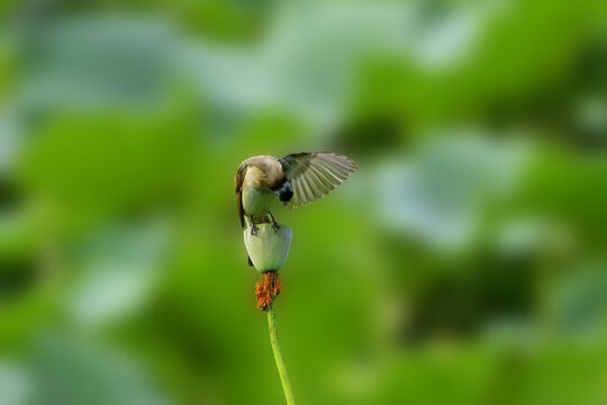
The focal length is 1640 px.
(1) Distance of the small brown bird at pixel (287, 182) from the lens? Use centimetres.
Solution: 131.2
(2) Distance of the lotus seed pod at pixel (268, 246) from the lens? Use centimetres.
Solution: 133.6
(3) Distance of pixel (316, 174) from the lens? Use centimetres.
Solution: 132.0
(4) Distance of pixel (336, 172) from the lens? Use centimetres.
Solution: 130.8
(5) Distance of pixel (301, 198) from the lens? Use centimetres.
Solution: 129.1
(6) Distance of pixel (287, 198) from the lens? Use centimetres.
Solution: 129.3
